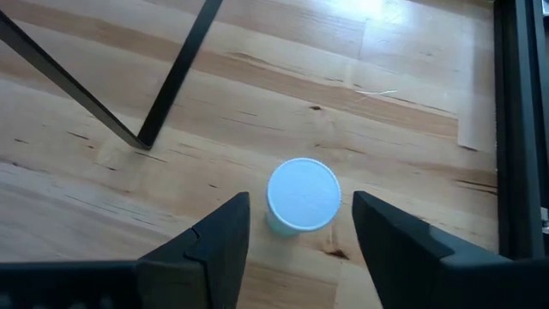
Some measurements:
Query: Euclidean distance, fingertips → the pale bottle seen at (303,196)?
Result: 1.3 cm.
